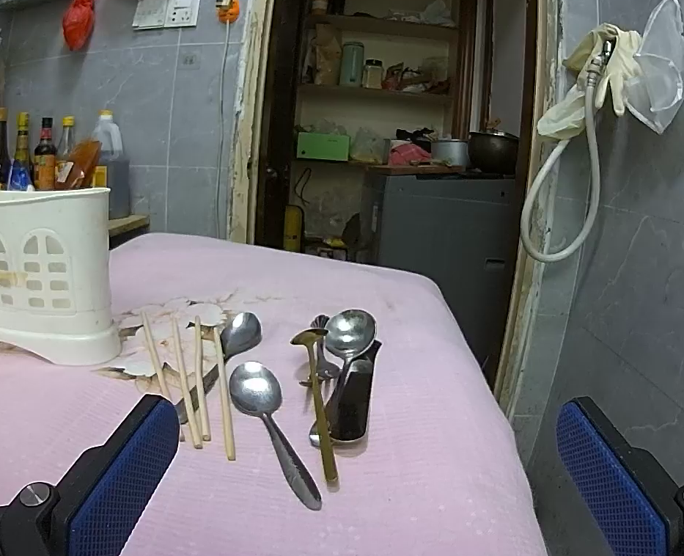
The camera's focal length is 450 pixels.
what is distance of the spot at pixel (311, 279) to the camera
567 mm
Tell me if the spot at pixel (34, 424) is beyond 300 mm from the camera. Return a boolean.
False
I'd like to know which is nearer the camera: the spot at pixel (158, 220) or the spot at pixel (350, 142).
The spot at pixel (158, 220)
